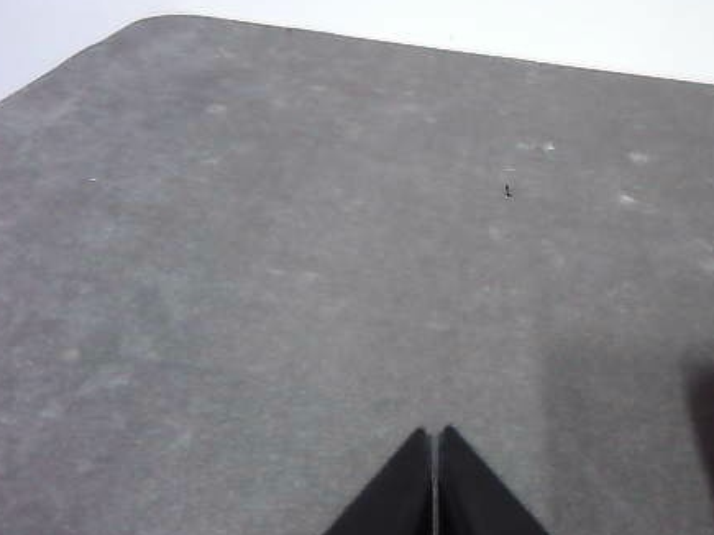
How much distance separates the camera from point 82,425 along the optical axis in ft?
0.958

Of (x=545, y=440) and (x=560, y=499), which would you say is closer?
(x=560, y=499)

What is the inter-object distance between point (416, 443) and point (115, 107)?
48.2cm

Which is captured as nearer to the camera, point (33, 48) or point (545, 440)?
point (545, 440)

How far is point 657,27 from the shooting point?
2.225ft

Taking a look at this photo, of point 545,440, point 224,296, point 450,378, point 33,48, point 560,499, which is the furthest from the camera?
point 33,48

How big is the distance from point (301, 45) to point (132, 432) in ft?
1.614

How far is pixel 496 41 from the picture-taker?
715 mm

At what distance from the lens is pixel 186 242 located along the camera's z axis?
15.84 inches

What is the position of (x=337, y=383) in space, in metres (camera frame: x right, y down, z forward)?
(-0.008, 0.049, 0.316)

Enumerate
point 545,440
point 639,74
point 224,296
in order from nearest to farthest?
point 545,440 < point 224,296 < point 639,74

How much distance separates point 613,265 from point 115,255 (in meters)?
0.263

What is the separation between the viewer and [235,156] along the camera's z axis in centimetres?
49.2

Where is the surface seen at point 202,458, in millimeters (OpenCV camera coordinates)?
(-55, 70, 281)

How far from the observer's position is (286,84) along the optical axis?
2.004 ft

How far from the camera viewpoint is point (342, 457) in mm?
283

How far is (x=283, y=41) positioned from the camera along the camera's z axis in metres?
0.708

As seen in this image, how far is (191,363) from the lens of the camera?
1.063 ft

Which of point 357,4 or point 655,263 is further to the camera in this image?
point 357,4

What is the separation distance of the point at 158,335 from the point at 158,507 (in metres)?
0.094

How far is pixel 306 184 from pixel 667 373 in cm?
24.2

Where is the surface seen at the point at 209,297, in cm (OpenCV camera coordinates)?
(-6.9, 1.4, 36.2)

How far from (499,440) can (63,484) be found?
0.158 meters
